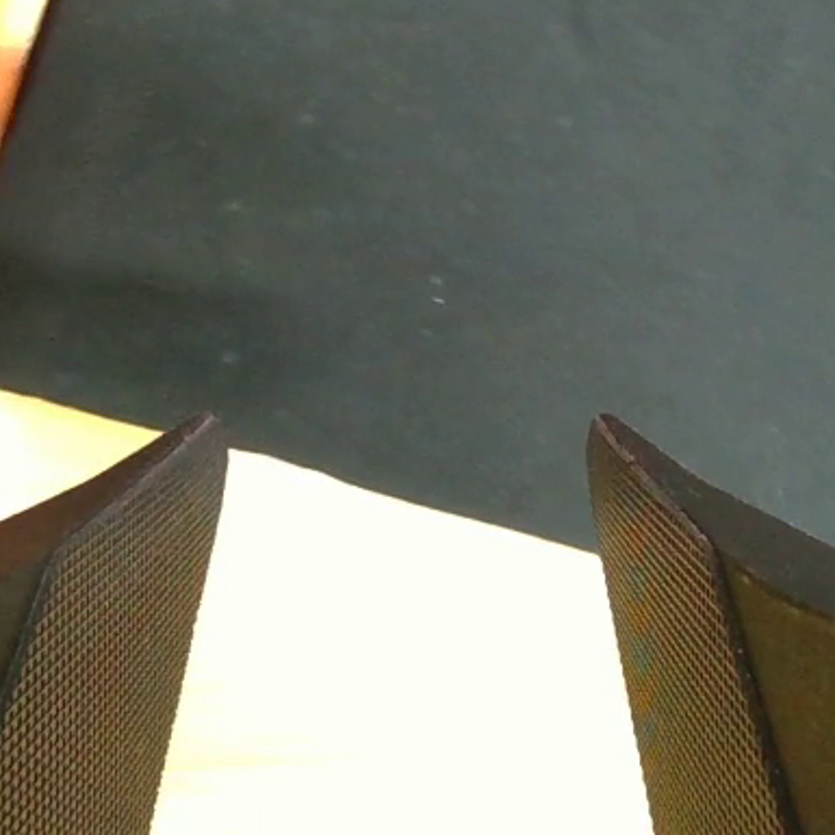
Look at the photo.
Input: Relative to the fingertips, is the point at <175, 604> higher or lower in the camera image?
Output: The point at <175, 604> is lower in the camera image.
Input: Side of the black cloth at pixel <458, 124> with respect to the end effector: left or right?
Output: I'd say right.
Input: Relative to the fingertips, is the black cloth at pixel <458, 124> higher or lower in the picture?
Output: In the picture, the black cloth at pixel <458, 124> appears higher than the fingertips.
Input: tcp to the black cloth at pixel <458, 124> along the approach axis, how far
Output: 9.6 cm forward.
